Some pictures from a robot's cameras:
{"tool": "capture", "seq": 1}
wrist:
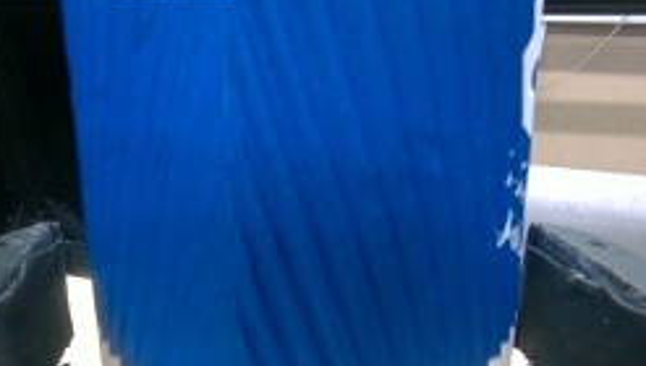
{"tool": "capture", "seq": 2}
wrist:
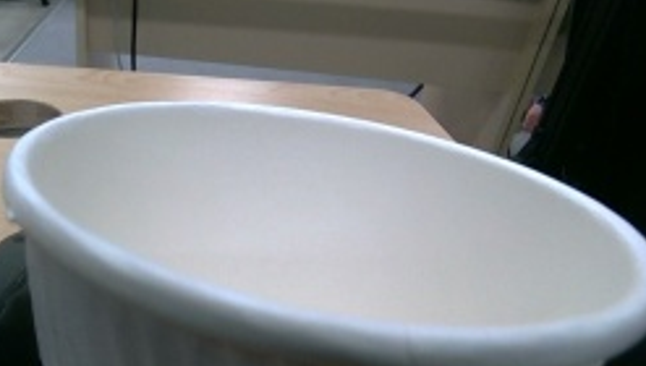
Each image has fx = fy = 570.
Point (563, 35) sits 161 cm from the camera.
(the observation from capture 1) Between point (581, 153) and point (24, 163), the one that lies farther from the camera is point (581, 153).
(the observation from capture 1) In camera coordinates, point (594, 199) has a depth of 174 cm.
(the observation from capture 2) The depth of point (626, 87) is 120 cm.
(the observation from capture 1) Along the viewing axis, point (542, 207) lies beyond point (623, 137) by 23 cm.
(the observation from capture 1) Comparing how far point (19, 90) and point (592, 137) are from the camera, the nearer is point (19, 90).
